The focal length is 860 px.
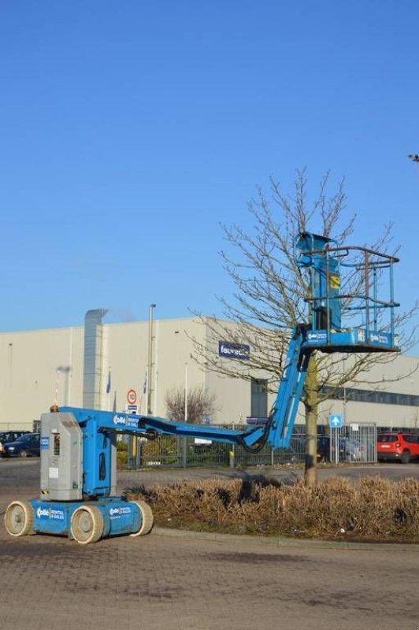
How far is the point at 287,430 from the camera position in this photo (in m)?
13.5

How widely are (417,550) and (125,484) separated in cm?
1323

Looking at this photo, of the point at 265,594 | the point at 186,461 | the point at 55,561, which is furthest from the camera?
the point at 186,461

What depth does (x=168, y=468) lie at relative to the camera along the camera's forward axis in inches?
1312

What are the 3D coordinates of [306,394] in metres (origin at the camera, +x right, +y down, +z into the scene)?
(1.99, 1.62, 17.48)

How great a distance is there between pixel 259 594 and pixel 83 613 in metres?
2.06

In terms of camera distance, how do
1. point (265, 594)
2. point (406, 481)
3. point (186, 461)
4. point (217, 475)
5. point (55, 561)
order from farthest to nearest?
point (186, 461)
point (217, 475)
point (406, 481)
point (55, 561)
point (265, 594)

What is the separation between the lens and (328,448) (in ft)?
137

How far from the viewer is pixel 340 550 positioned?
12719mm

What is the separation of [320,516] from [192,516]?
8.23ft

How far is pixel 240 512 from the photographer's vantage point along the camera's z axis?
1466 centimetres

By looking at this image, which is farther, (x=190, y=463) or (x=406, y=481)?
(x=190, y=463)

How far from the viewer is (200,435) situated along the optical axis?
45.4 ft

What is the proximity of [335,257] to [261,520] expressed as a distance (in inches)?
180

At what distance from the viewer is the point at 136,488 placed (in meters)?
18.1

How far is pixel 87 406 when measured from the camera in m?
61.9

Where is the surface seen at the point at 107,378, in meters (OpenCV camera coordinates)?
(-7.17, 4.46, 60.19)

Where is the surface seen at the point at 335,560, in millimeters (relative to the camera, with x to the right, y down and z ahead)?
(1754, 3425, 11945)

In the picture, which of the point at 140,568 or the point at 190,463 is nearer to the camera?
the point at 140,568

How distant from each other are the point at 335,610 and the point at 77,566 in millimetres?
3809

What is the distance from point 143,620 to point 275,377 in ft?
38.6

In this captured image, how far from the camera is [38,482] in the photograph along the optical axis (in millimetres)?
26172

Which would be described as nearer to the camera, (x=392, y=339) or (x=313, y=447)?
(x=392, y=339)
